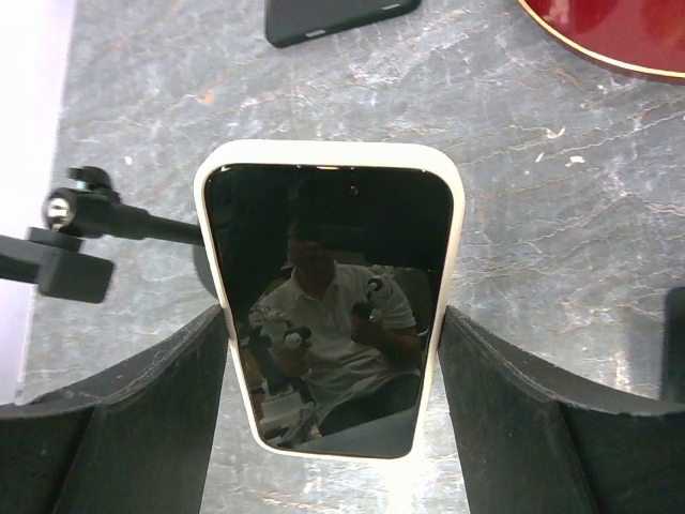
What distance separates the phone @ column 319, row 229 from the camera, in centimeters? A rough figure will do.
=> 12 centimeters
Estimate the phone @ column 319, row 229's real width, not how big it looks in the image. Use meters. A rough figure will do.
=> 0.07 meters
